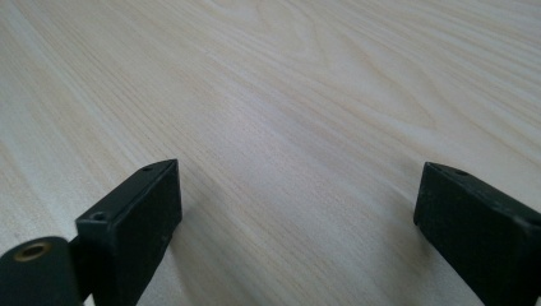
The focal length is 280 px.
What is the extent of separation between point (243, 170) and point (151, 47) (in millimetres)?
85

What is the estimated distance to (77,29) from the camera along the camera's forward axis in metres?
0.148

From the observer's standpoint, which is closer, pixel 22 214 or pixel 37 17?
pixel 22 214

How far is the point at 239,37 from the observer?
14.5 centimetres

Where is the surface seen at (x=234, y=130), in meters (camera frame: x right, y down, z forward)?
(-0.015, -0.009, 0.118)

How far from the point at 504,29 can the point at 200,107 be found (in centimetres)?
16.6

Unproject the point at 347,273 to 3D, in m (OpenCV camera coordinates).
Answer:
(0.026, 0.040, 0.091)

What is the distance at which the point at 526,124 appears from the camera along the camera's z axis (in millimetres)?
120

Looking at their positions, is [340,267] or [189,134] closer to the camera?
[340,267]

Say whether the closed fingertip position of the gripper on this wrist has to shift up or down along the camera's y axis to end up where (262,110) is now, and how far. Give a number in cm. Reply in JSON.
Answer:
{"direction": "up", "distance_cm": 2.5}

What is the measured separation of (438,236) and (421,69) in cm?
9.1

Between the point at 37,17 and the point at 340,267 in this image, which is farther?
the point at 37,17

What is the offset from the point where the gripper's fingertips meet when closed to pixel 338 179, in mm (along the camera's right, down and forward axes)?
(18, 4, -5)

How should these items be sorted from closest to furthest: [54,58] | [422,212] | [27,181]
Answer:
[422,212], [27,181], [54,58]

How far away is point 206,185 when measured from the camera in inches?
4.18

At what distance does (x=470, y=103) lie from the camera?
4.93 inches

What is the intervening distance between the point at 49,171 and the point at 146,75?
57 mm

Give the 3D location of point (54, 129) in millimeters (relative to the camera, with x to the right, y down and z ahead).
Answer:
(-93, -10, 118)

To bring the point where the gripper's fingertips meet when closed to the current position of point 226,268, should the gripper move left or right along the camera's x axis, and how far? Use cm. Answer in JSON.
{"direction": "left", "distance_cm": 2.3}

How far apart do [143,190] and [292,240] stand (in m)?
0.053

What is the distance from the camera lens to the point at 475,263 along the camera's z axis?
64mm

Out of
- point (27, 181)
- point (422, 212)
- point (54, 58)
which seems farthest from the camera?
point (54, 58)

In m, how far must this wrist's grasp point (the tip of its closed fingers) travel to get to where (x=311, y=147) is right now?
0.012

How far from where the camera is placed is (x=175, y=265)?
9.2 cm

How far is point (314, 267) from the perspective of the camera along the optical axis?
9.2 centimetres

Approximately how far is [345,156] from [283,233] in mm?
40

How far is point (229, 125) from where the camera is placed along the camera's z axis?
0.119 m
